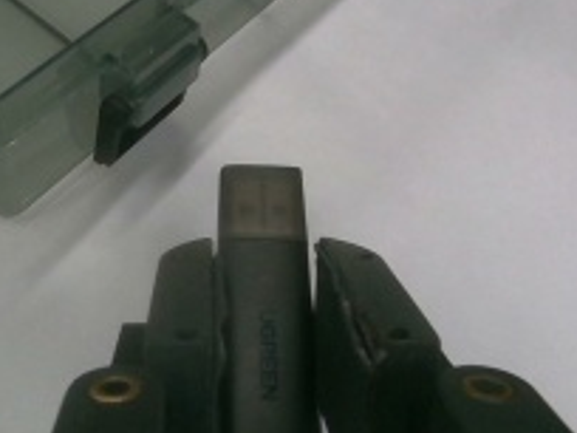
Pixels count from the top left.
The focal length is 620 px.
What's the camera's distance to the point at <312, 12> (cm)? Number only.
18.6

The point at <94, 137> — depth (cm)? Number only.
12.9

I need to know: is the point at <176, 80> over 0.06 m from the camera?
Yes

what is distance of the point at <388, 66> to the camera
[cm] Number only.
18.4

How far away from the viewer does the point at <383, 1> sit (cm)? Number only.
19.8

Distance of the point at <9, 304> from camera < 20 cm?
Yes

